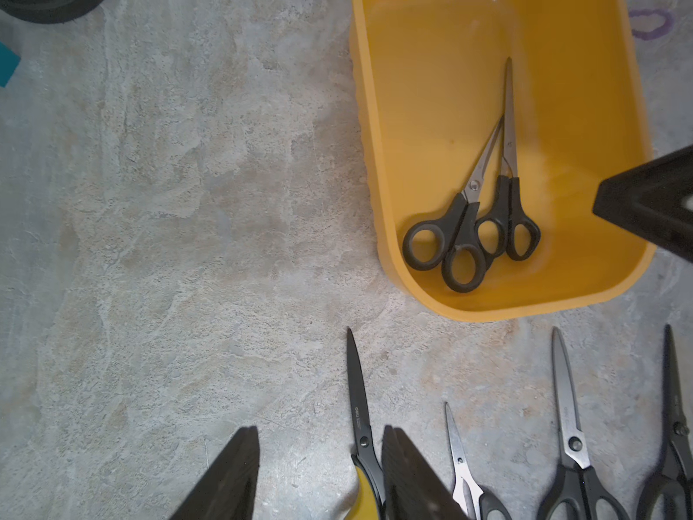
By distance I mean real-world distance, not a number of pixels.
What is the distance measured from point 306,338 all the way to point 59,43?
0.897ft

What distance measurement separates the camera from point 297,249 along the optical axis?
21.5cm

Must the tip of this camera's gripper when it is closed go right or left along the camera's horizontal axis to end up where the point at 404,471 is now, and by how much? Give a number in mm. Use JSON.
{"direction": "right", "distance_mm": 21}

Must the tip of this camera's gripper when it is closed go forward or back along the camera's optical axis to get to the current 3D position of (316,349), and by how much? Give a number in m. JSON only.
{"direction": "forward", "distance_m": 0.119}

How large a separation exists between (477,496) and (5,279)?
370 mm

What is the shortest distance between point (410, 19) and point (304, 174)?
0.142 meters

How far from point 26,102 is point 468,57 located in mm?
332

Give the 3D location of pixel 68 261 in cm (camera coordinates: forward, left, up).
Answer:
(19.2, 19.9, -0.1)

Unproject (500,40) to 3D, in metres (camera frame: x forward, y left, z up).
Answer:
(0.246, -0.120, 0.162)

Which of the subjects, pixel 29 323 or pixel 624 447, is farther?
pixel 624 447

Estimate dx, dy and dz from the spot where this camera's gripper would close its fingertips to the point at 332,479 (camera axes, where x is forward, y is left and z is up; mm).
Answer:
(113, 3, -95)

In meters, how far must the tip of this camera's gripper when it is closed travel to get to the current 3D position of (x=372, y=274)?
0.138

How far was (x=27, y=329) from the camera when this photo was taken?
0.185m

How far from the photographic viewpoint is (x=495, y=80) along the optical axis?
9.54 inches

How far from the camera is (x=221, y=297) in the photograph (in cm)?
20.5

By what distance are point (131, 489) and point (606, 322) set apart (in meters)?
0.372

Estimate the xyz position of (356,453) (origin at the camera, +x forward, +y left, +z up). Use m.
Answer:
(0.209, -0.006, -0.133)

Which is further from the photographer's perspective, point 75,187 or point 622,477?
point 622,477

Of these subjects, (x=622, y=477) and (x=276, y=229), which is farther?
(x=622, y=477)

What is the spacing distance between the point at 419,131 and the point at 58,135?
26.7 cm

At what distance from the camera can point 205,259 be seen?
0.206 metres

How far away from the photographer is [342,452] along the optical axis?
0.208m

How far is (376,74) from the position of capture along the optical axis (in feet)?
0.763

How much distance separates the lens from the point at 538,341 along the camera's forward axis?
0.771 ft

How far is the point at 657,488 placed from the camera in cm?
23.3
